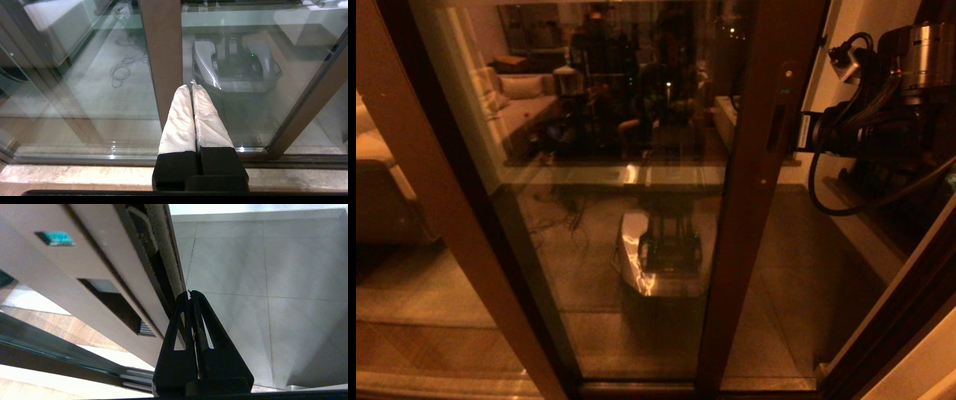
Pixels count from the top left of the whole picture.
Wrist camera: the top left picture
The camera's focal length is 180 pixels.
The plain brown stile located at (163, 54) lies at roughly 218 mm from the camera.
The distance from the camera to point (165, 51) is 214 mm.
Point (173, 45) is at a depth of 210 mm.
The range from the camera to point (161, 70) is 239 mm.
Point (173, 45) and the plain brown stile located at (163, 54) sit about 17 mm from each other.
